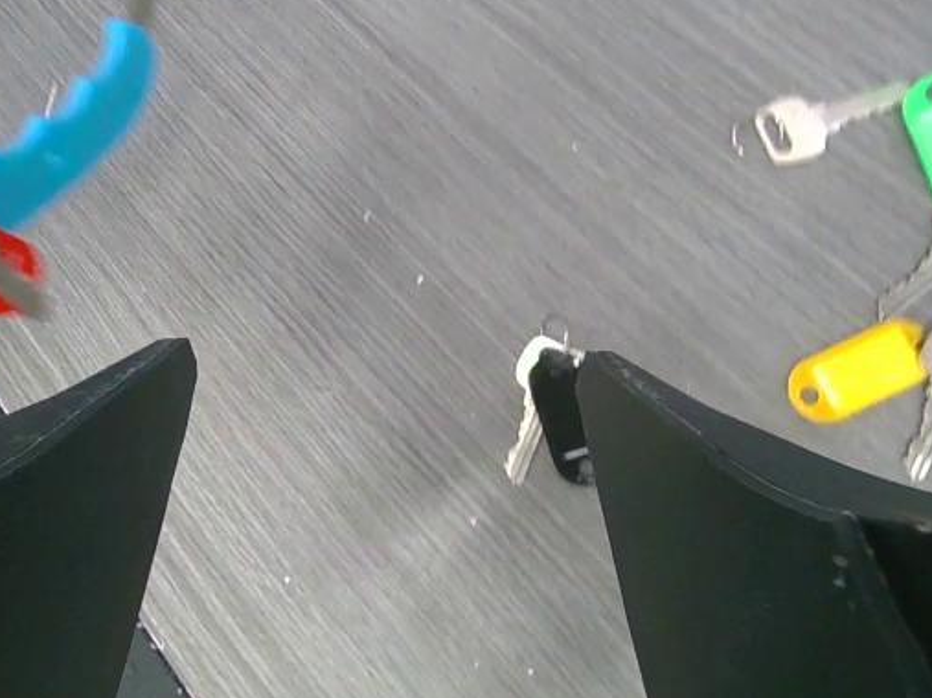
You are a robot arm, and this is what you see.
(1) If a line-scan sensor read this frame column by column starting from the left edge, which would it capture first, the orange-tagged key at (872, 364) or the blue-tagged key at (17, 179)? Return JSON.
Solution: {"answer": "the blue-tagged key"}
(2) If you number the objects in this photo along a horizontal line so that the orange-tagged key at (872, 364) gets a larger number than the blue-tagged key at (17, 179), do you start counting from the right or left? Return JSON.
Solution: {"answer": "left"}
